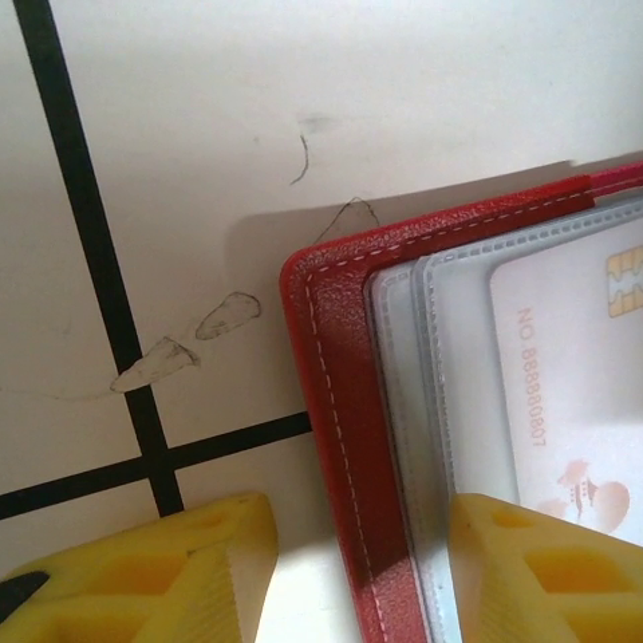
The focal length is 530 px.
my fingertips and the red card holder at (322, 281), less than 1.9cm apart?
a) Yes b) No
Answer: b) No
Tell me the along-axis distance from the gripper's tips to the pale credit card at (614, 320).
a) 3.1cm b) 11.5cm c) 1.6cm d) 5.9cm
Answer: c) 1.6cm
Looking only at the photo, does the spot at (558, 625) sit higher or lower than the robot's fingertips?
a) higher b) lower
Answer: b) lower
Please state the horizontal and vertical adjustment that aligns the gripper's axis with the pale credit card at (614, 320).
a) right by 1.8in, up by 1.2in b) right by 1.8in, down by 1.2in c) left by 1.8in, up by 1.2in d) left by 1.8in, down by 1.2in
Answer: a) right by 1.8in, up by 1.2in
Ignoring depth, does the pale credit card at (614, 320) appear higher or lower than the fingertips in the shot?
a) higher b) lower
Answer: a) higher
